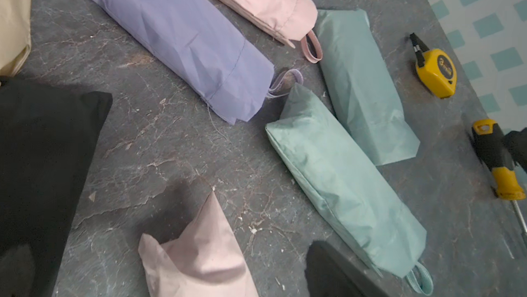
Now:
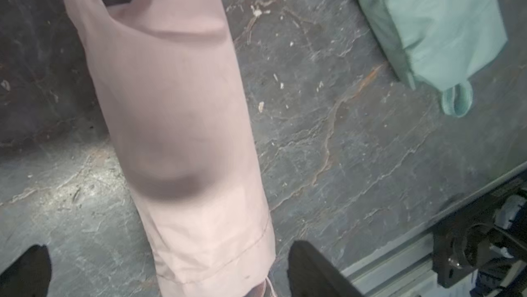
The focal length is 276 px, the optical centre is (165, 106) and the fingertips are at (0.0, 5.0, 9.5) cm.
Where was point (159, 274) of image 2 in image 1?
out of view
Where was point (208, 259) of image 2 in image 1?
out of view
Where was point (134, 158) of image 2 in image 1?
out of view
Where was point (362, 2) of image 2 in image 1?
[321, 214]
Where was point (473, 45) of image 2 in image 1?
[406, 240]
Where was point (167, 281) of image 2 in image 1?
out of view
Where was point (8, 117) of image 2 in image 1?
out of view
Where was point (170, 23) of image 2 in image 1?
[211, 266]
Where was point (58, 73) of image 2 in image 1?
out of view
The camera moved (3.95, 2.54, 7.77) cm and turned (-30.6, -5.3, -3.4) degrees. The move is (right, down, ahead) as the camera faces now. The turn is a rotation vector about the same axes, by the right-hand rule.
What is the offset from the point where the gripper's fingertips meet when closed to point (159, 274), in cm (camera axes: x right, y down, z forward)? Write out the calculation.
Same point in image 1: out of view, so can't triangulate
Depth: about 14.9 cm
Right of the camera: about -0.4 cm
Down from the camera: about 8.5 cm
From the fingertips = (right, down, depth) - fingertips = (-0.4, 8.5, 14.9) - (0.0, 5.0, 9.5) = (-0.4, 3.5, 5.4) cm
Would the fingertips close on that exact spot? no
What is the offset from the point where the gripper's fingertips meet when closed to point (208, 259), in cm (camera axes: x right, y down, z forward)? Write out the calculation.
Same point in image 1: out of view, so can't triangulate
Depth: about 13.5 cm
Right of the camera: about 2.1 cm
Down from the camera: about 7.0 cm
From the fingertips = (right, down, depth) - fingertips = (2.1, 7.0, 13.5) - (0.0, 5.0, 9.5) = (2.1, 2.0, 4.0) cm
Would the fingertips close on that exact spot? no
